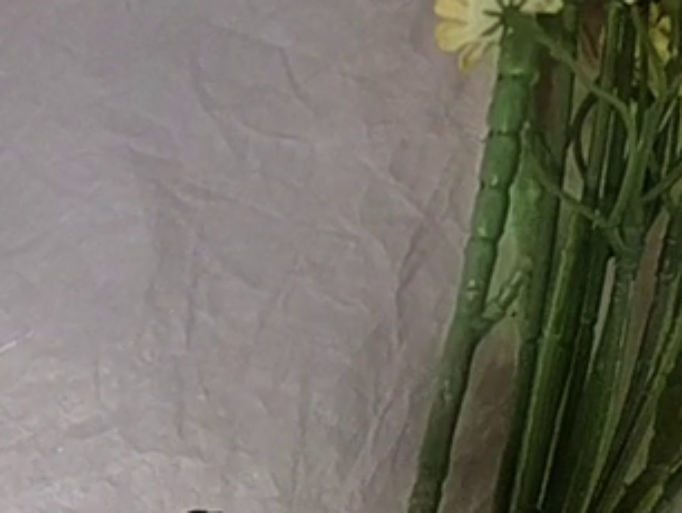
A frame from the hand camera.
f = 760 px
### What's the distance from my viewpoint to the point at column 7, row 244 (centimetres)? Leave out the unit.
16.4

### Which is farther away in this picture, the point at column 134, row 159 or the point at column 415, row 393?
point at column 134, row 159

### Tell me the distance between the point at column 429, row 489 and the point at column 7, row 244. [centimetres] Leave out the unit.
10.6

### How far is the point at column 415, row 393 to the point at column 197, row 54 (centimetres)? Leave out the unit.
8.8

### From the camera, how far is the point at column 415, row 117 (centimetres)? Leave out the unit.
15.3

